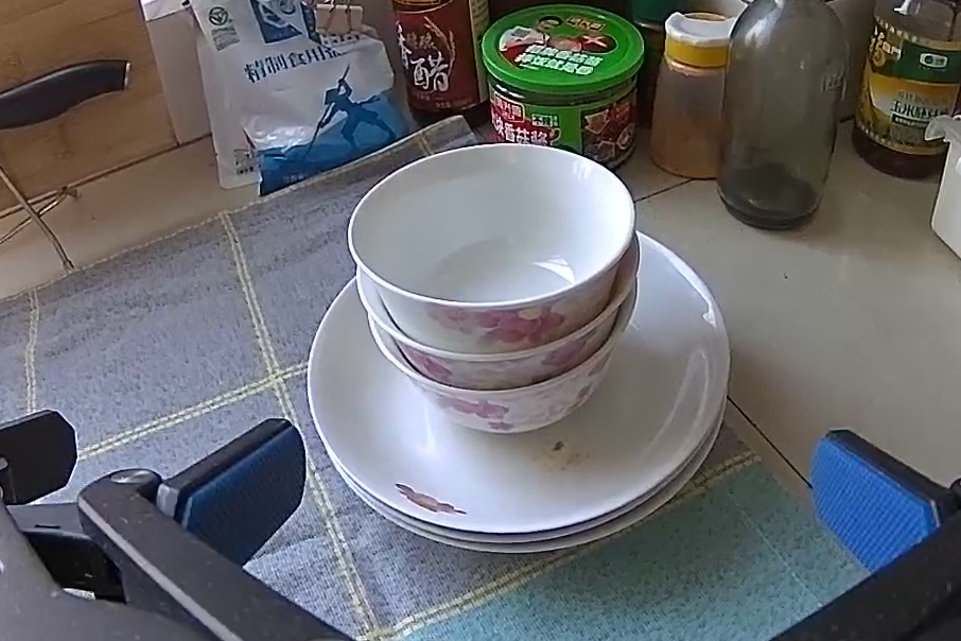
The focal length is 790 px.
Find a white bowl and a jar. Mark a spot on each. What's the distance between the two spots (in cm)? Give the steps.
White bowl: at (485, 246), depth ≈ 34.1 cm
Jar: at (562, 69), depth ≈ 47.1 cm
Difference across the image ≈ 11.2 cm
Depth difference = 47.1 - 34.1 = 13.0 cm
Distance = √(difference across the image² + depth difference²) = √(11.2² + 13.0²) = 17.2 cm
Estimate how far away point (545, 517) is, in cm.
29.7
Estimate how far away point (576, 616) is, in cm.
28.1
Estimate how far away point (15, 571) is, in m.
0.059
